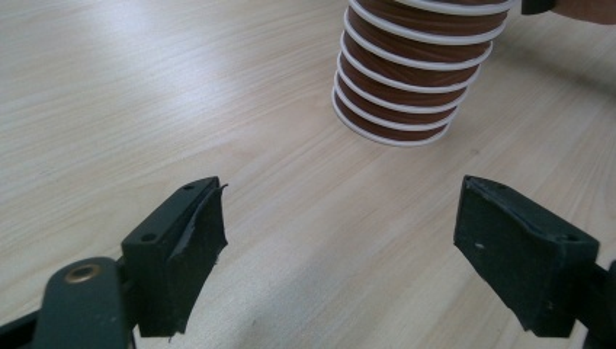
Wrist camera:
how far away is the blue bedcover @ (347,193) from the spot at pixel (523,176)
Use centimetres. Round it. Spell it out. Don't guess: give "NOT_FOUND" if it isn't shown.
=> NOT_FOUND
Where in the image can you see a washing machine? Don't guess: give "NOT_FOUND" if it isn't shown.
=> NOT_FOUND
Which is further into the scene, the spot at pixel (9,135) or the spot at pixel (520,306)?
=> the spot at pixel (9,135)
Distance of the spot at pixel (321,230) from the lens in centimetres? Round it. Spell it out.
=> seventeen centimetres
